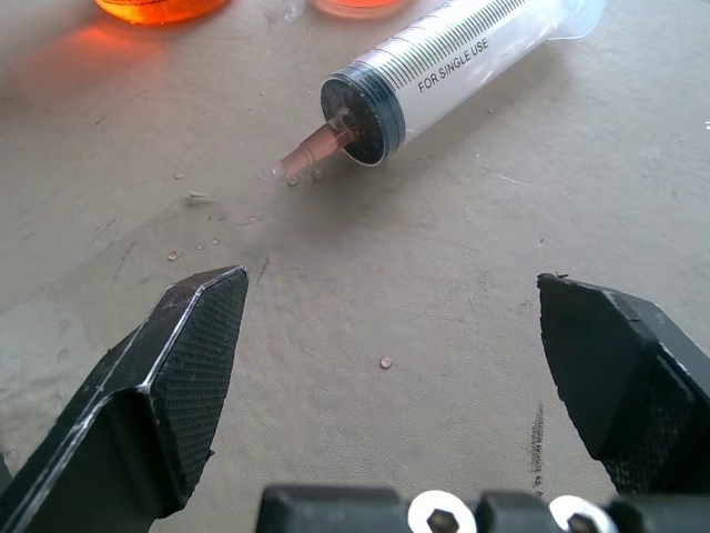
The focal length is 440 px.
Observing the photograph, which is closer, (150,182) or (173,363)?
(173,363)

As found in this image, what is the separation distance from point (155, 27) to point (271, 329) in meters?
0.18

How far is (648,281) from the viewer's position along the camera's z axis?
0.492 ft

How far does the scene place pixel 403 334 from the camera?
0.15m

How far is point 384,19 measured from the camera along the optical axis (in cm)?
22.1

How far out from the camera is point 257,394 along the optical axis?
13.8cm

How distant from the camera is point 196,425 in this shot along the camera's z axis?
0.236 feet

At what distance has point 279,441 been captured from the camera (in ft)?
0.43

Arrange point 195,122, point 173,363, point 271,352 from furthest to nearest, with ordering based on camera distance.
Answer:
1. point 195,122
2. point 271,352
3. point 173,363

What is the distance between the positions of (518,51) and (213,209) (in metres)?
0.15

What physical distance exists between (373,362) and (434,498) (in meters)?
0.08

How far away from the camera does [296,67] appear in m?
0.21

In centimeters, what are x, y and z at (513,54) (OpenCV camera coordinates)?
(7.1, -9.1, 18.8)

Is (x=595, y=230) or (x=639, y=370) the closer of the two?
(x=639, y=370)

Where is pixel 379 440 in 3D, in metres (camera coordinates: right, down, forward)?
(0.010, 0.052, 0.130)

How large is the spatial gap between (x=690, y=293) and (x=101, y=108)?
0.811 feet

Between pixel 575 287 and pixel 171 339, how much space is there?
75 millimetres

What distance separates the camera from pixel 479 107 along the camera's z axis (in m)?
0.20

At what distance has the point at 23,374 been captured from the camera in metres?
0.14

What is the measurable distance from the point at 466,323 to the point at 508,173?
69 mm

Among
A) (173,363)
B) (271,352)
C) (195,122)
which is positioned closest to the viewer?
(173,363)

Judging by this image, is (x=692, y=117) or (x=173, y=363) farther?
(x=692, y=117)

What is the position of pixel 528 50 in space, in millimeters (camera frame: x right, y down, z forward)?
(81, -97, 196)
